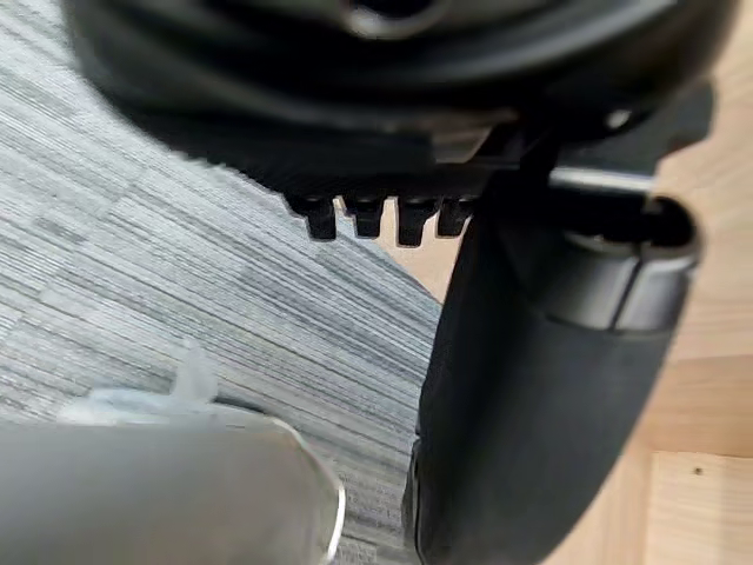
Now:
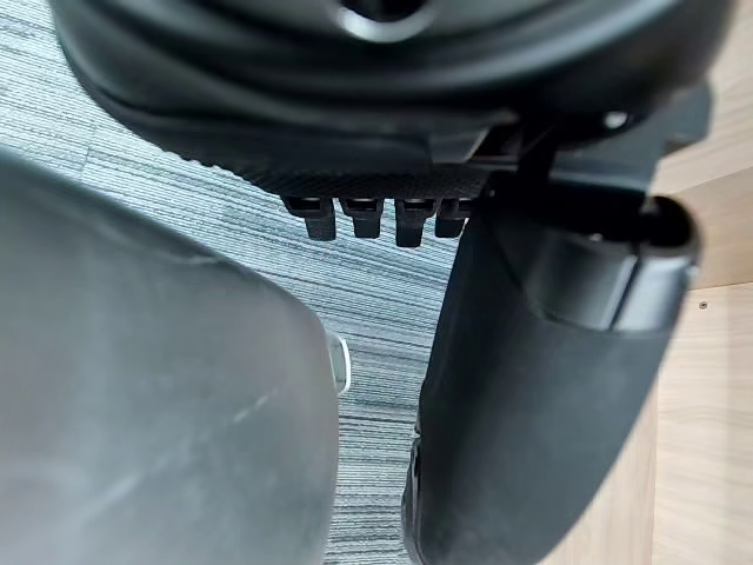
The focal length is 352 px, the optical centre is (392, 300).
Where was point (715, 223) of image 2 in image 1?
[726, 393]
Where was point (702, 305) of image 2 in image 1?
[701, 471]
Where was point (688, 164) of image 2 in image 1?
[709, 334]
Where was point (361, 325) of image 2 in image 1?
[348, 417]
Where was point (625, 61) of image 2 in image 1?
on the gripper
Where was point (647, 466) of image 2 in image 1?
out of view
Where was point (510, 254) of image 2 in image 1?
on the gripper
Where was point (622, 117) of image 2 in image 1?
on the gripper
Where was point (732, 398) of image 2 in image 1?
out of view
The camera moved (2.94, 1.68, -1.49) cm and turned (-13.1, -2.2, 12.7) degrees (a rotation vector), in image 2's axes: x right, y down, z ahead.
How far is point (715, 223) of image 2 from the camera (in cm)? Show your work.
Match in image 1: (726, 393)
Lens distortion: small
Corrected for the turn = (726, 393) rotated by (13.1, 2.2, -12.7) degrees = (753, 235)
Shift in x = 753 − 715 = 38 px
Pixels from centre = 753 − 392 = 361 px
Depth = (focal length × move right − pixels from centre × move ahead) ÷ shift = (352 × 2.94 − 361 × (-1.49)) ÷ 38 = (1034.88 − (-537.89)) ÷ 38 = 1572.77 ÷ 38 = 41.4 cm
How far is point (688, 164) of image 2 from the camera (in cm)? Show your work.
Match in image 1: (709, 334)
Lens distortion: small
Corrected for the turn = (709, 334) rotated by (13.1, 2.2, -12.7) degrees = (734, 176)
Shift in x = 734 − 688 = 46 px
Pixels from centre = 734 − 392 = 342 px
Depth = (focal length × move right − pixels from centre × move ahead) ÷ shift = (352 × 2.94 − 342 × (-1.49)) ÷ 46 = (1034.88 − (-509.58)) ÷ 46 = 1544.46 ÷ 46 = 33.6 cm
